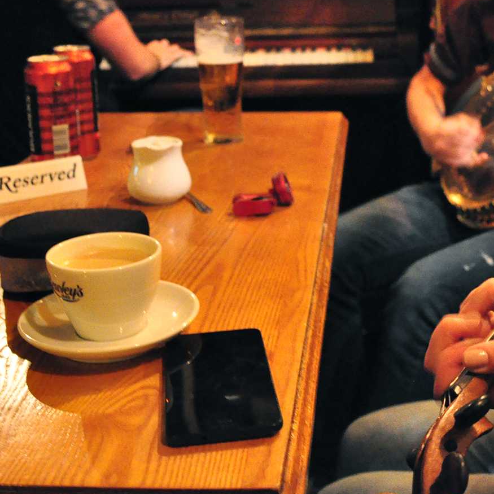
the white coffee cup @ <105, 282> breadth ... 9 centimeters
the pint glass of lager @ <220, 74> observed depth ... 139 centimeters
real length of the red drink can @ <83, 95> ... 14 centimeters
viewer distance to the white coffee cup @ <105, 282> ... 75 centimeters
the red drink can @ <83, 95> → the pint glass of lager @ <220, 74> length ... 18 centimeters
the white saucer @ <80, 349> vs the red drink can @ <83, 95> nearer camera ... the white saucer
